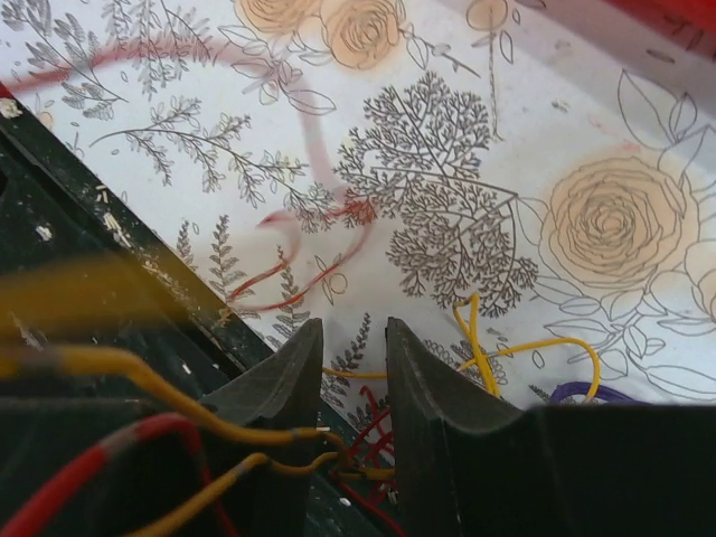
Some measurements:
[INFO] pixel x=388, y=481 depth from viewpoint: 16 cm
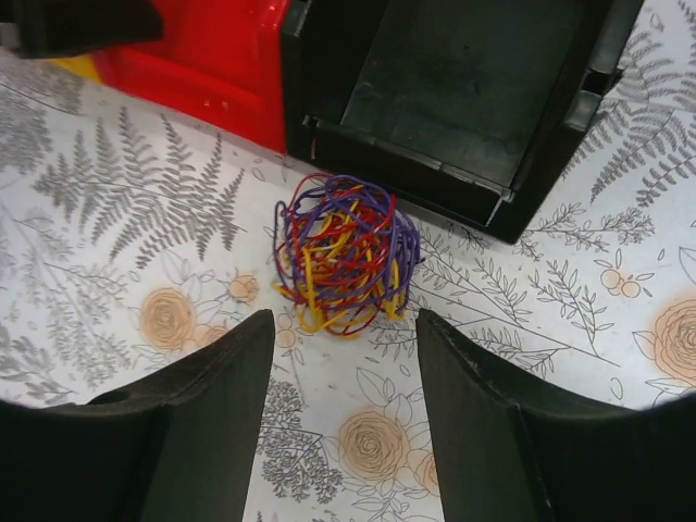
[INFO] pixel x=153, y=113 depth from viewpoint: 27 cm
